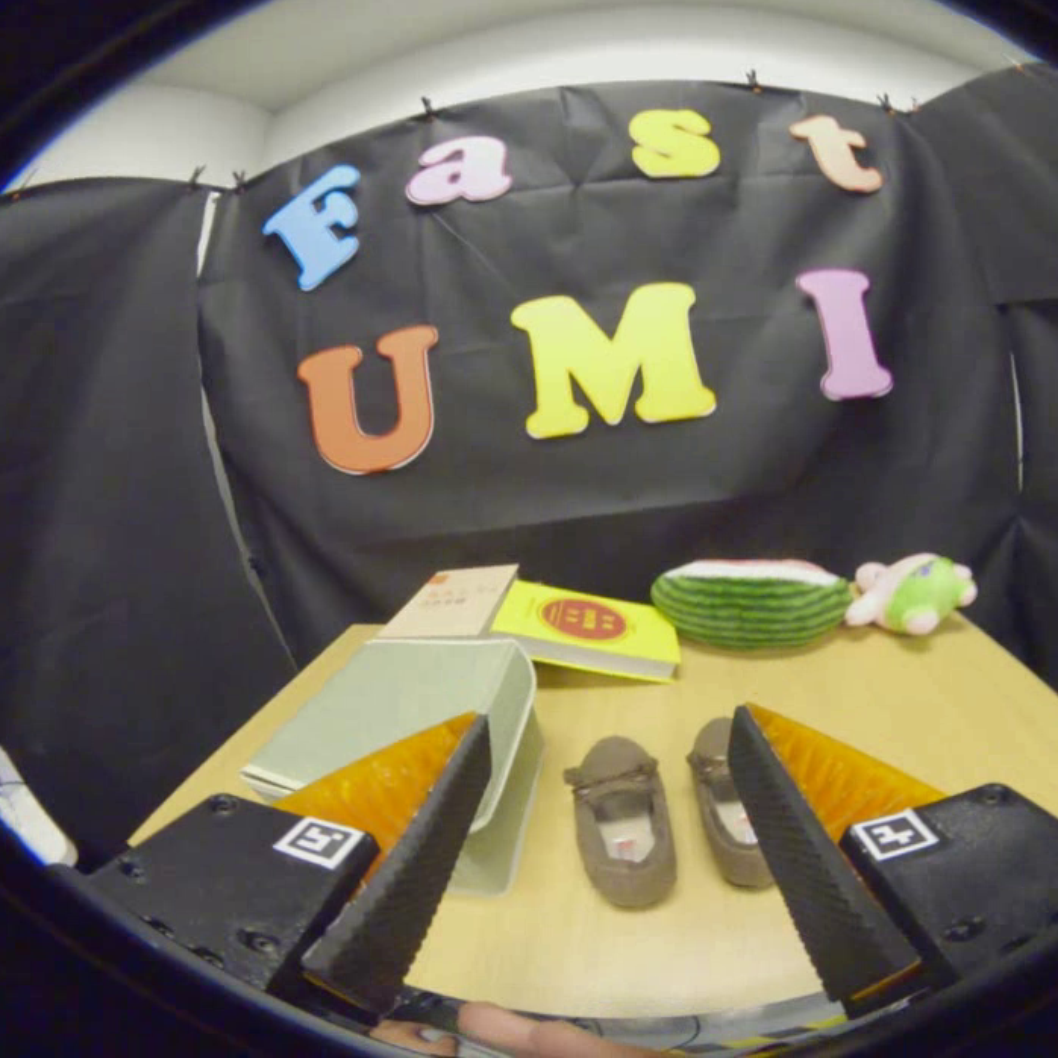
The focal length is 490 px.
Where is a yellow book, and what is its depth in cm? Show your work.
Position in the image: (584, 631)
Edges: (496, 614), (677, 648)
Size in the image = √((677 - 496)² + (648 - 614)²) = 184 px
Real size ≈ 27.0 cm
Depth = focal length · real size / size in the image = 490 · 27.0 / 184 = 71.9 cm
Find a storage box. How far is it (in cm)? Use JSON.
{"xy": [402, 684], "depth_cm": 40.2}
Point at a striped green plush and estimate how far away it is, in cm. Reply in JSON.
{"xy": [740, 605], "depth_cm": 64.8}
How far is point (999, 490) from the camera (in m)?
0.84
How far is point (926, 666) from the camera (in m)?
0.56
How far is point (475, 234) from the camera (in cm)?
80.9
